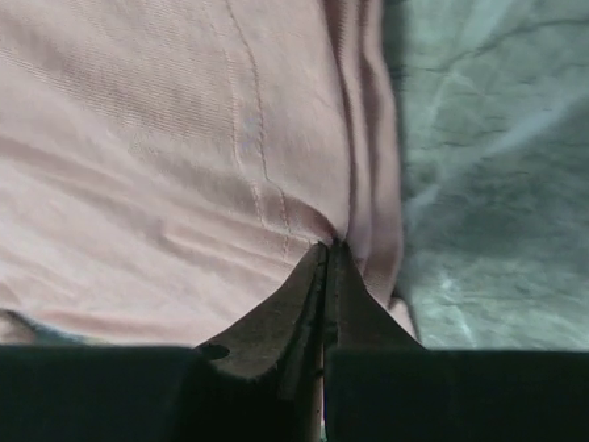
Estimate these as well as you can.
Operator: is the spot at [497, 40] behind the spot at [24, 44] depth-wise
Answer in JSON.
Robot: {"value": false}
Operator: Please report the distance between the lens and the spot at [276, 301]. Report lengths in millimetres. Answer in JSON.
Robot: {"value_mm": 102}
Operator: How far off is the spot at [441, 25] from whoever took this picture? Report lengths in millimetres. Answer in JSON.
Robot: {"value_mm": 85}
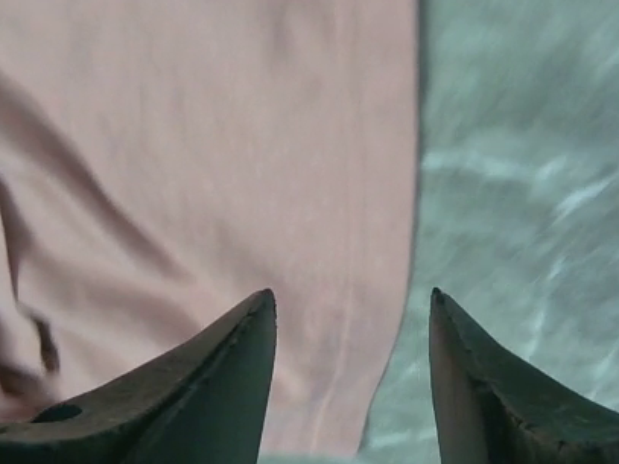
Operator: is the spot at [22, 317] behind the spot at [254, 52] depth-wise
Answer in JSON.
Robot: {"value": true}
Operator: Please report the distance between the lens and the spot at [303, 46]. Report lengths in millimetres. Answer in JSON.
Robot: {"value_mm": 204}
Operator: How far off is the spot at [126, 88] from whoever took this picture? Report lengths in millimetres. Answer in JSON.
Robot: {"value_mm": 238}
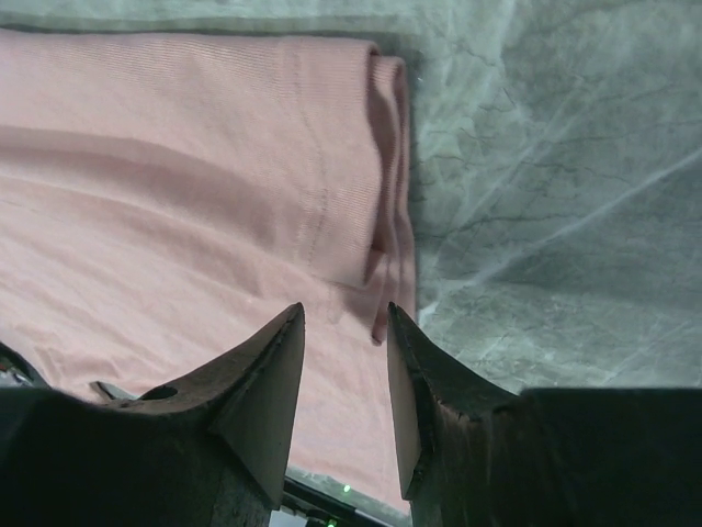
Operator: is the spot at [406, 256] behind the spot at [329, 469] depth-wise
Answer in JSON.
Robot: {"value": false}
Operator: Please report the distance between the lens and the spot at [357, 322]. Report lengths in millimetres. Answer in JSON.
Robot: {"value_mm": 169}
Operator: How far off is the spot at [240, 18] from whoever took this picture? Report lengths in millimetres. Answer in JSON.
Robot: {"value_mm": 123}
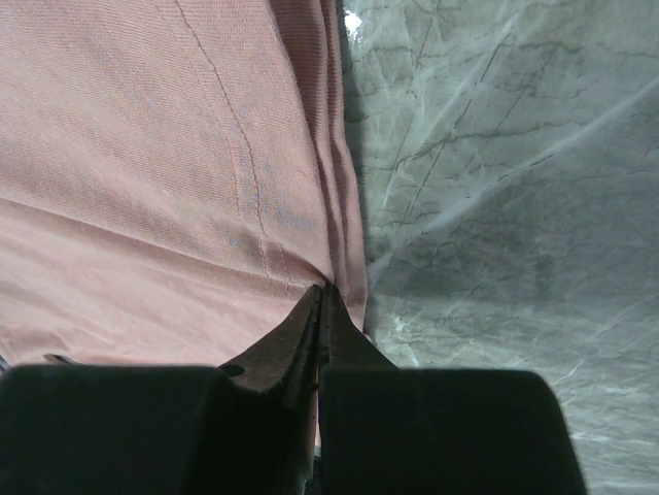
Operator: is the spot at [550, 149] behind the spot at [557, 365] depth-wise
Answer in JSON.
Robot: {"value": false}
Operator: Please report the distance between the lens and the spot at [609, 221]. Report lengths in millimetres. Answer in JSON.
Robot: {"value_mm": 94}
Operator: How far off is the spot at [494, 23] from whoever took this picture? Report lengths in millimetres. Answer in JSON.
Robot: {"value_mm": 72}
